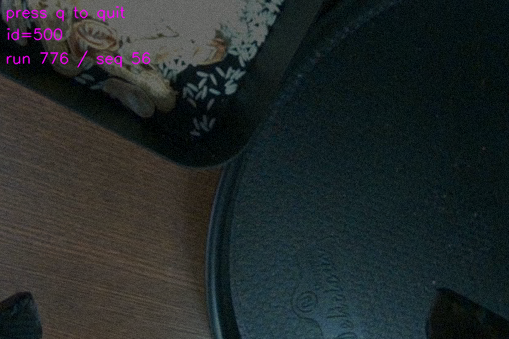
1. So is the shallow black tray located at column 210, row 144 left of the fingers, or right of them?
left
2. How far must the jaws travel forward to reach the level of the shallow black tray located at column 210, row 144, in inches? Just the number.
4.7
